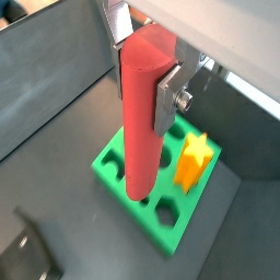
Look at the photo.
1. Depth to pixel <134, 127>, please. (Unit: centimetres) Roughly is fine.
approximately 15 cm
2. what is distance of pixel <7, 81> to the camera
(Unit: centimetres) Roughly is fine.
approximately 45 cm
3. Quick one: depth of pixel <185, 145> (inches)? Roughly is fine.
approximately 13 in
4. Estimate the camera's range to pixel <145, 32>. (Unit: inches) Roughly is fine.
approximately 5 in
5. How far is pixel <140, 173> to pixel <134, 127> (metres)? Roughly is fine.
approximately 0.06 m
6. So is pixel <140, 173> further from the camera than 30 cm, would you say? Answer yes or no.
no
